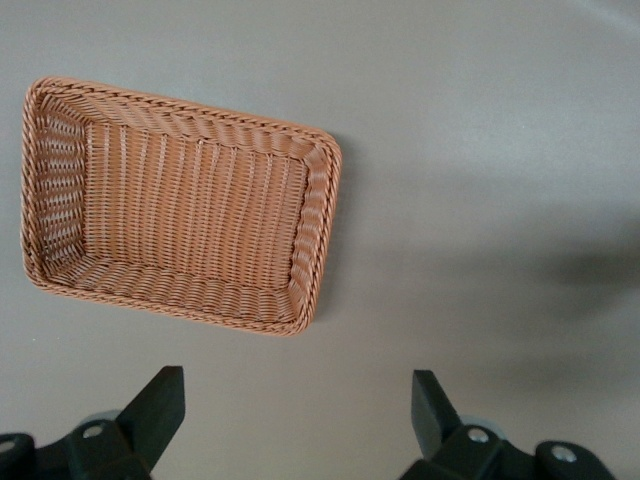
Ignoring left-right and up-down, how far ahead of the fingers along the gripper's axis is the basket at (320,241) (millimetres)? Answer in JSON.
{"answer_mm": 285}
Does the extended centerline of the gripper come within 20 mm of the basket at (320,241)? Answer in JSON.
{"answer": false}
